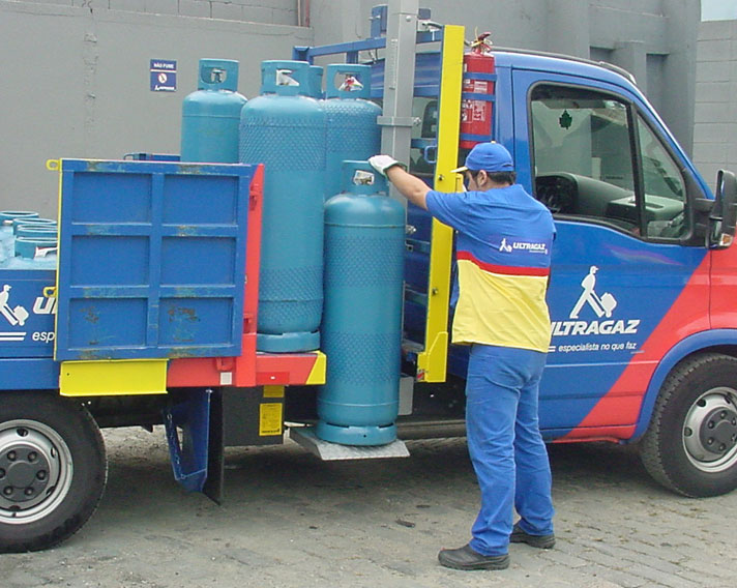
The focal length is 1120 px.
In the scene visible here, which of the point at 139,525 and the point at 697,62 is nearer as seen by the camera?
the point at 139,525

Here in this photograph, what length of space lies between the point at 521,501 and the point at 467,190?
1511 mm

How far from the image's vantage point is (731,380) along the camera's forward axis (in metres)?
6.22

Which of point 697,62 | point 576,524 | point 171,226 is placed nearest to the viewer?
point 171,226

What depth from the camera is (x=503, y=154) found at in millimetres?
5066

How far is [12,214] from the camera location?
649cm

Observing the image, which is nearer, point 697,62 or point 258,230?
point 258,230

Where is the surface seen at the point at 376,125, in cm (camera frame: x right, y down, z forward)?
(4, -85, 568)

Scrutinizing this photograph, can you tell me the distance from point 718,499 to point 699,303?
3.78 ft

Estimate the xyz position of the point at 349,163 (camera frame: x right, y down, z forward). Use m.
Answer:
(-0.09, -0.63, 5.34)

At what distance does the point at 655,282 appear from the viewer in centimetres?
594

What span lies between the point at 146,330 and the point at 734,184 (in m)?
3.15

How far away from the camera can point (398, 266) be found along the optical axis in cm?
540

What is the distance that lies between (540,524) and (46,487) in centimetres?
229

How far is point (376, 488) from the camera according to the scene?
630cm

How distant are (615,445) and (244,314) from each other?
349cm

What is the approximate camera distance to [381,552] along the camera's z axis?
5203 mm

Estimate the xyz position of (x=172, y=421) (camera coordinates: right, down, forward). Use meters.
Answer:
(-0.98, 0.64, 5.60)

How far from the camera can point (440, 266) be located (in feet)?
18.0

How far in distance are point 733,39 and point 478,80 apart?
7.39m

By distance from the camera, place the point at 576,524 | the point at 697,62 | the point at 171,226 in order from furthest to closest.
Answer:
1. the point at 697,62
2. the point at 576,524
3. the point at 171,226

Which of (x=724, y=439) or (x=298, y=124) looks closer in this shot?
(x=298, y=124)

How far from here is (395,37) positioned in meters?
5.39
